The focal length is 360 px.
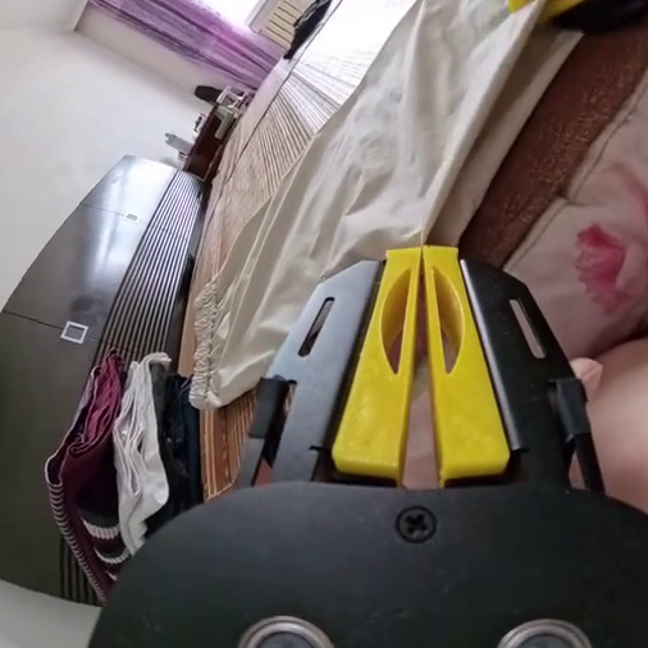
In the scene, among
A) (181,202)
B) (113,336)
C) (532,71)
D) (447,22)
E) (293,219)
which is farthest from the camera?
(181,202)

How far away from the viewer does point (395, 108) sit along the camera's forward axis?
599mm

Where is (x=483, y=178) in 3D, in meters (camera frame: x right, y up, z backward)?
(0.188, 0.173, -0.380)

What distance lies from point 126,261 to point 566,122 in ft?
10.403

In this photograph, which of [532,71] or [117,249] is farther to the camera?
[117,249]

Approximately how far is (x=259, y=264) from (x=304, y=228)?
16.7cm

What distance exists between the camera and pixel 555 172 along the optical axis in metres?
0.307

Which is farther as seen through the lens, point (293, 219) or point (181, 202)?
point (181, 202)

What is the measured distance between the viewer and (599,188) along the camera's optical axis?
27.8cm

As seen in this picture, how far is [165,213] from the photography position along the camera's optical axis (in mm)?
3431

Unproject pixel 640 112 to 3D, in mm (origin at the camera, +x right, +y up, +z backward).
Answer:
(314, 207, -226)

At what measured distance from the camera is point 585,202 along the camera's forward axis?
29.1 cm

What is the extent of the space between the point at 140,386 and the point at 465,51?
52.80 inches

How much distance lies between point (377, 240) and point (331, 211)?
22.9cm

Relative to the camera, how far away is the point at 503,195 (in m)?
0.366

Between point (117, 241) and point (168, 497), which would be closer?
point (168, 497)

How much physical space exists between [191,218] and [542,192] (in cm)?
369.1

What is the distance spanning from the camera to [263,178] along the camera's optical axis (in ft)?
4.916

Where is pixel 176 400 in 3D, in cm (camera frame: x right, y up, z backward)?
(-54.3, -28.6, -130.2)

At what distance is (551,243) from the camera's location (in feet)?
1.061

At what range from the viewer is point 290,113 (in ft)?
4.894

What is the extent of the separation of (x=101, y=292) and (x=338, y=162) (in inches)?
96.64

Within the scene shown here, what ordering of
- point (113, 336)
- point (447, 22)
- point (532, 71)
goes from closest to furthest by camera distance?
point (532, 71)
point (447, 22)
point (113, 336)
